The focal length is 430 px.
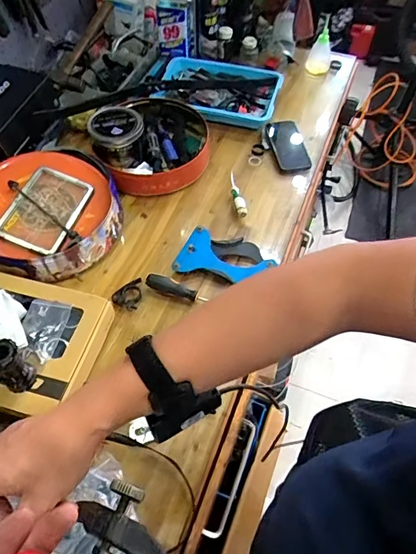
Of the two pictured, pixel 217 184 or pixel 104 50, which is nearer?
pixel 217 184

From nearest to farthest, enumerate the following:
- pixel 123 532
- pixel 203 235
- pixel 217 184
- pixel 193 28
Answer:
pixel 123 532 < pixel 203 235 < pixel 217 184 < pixel 193 28

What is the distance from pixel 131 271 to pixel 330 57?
3.150 feet

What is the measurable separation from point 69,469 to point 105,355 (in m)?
0.418

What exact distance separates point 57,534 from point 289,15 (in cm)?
138.7

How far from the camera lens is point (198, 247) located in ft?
2.846

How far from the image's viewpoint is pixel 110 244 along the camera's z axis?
87.4cm

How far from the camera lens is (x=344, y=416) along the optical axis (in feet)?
1.585

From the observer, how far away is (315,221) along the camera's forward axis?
169.8 centimetres

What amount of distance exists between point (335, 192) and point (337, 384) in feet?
3.696

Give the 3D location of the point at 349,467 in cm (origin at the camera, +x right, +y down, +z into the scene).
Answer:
(11.8, 15.9, 36.3)

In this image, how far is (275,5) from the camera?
1204mm

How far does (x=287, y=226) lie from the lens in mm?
993

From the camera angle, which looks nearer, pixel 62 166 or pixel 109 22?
pixel 62 166

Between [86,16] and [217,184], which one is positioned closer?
[217,184]

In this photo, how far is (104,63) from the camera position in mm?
1167

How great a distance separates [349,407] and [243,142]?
0.795m

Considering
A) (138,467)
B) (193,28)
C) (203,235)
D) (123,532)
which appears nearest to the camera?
(123,532)

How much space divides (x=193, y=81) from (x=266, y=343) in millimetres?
1017

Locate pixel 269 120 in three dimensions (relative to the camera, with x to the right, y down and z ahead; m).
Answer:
(0.158, -0.409, 1.114)

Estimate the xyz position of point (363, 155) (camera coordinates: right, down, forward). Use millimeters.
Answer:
(917, -721, 2538)

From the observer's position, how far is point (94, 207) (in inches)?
34.26

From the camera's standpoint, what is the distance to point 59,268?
0.804m
